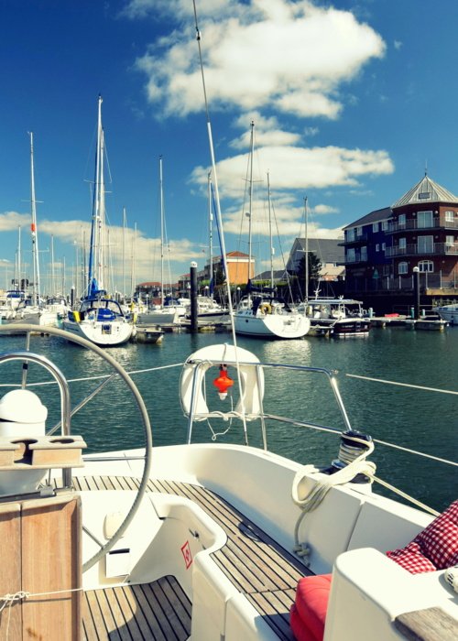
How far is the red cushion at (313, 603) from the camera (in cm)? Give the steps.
Edges: (314, 575), (304, 640)
Actual span ≈ 26.1 cm
Span in the image = sqrt((314 - 304)^2 + (640 - 575)^2) = 66 px
Focal length ≈ 510 px
Depth = focal length * actual span / span in the image = 510 * 26.1 / 66 = 201.7 cm
